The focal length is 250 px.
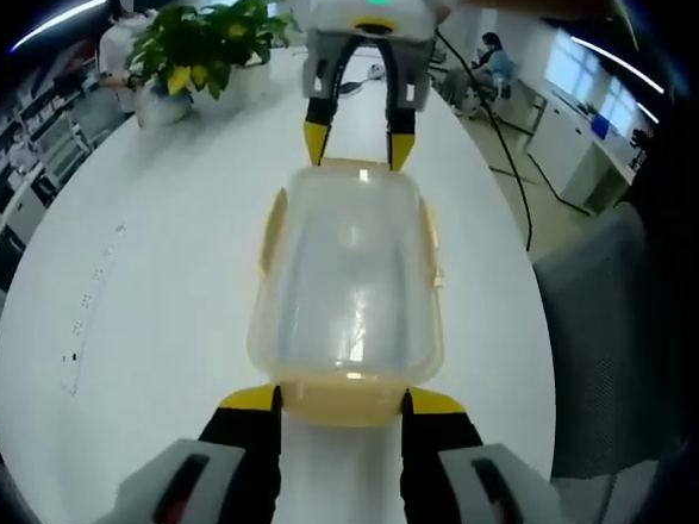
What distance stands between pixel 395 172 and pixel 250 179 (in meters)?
0.220

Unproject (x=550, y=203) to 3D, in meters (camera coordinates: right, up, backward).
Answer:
(2.052, 0.622, -1.905)

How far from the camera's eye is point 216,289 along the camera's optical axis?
0.229m

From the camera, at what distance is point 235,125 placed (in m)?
0.427

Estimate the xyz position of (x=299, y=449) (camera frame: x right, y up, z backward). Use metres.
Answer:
(-0.038, -0.147, -0.155)

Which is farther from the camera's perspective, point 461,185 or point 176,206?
point 461,185

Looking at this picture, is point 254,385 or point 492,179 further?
point 492,179

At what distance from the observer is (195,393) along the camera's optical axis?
0.559ft

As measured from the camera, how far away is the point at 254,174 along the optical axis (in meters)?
0.330

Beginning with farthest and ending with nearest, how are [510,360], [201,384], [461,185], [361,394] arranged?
1. [461,185]
2. [510,360]
3. [201,384]
4. [361,394]

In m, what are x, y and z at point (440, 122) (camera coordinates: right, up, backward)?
(0.204, 0.314, -0.476)

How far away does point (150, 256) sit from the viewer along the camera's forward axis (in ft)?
0.806

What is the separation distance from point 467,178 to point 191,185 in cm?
43.3

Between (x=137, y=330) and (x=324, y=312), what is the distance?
0.215 metres

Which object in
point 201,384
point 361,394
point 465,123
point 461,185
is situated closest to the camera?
point 361,394

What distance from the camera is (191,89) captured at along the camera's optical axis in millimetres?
372

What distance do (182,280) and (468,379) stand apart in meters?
0.306

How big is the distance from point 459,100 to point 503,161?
40.17 inches

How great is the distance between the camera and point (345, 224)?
20.8 cm

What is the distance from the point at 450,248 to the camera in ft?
0.898

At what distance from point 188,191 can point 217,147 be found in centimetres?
12.4

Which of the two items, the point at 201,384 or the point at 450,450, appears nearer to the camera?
the point at 450,450

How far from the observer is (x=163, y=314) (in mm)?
208
